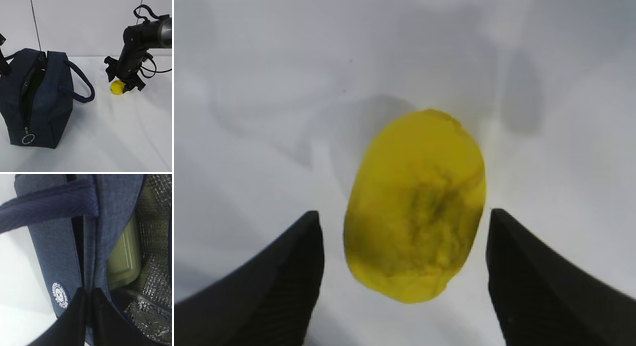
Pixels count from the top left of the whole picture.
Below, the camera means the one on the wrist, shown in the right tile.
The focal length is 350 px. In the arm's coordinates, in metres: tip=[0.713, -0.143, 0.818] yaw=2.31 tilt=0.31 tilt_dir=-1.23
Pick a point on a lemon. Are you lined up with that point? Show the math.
Lemon: at (415, 217)
Going straight down, the gripper lands at: (403, 234)
Offset right in the image ≈ 0.007 m
Offset up in the image ≈ 0.010 m
Image right, in the arm's axes = (cos(yaw), sin(yaw)) = (cos(2.31), sin(2.31)) = (-0.674, 0.739)
Image up, in the arm's axes = (-sin(yaw), cos(yaw)) = (-0.739, -0.674)
Move = offset right × image right + offset up × image up = 0.007 × (-0.674, 0.739) + 0.010 × (-0.739, -0.674) = (-0.012, -0.002) m
New position = tip + move = (0.713, -0.143) + (-0.012, -0.002) = (0.701, -0.145) m
Distance to move = √((-0.012)² + (-0.002)²) = 0.012 m
Lined up (within 0.02 m)? 0.012 < 0.02, so yes
